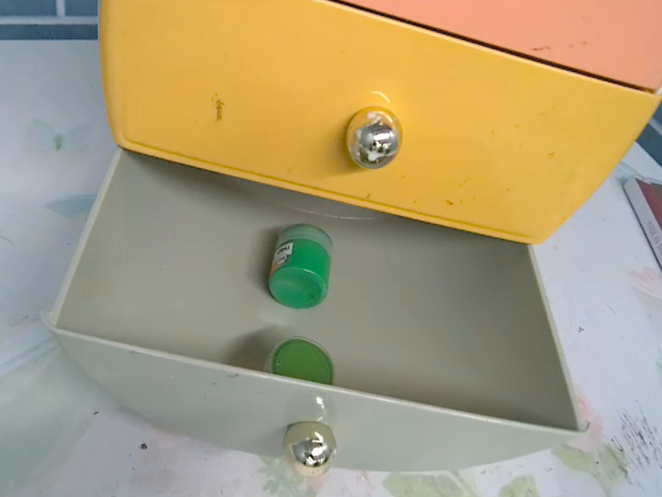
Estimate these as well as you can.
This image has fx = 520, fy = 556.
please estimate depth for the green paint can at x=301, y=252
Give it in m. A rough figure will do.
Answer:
Looks like 0.29 m.
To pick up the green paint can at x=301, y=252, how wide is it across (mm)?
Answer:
Somewhere near 33 mm.
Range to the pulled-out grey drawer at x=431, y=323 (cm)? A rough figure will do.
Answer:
Roughly 30 cm from the viewpoint.
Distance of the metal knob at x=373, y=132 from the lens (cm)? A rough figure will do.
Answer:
The metal knob at x=373, y=132 sits about 21 cm away.
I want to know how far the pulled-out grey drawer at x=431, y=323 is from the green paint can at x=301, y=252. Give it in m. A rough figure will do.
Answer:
About 0.09 m, straight-line.
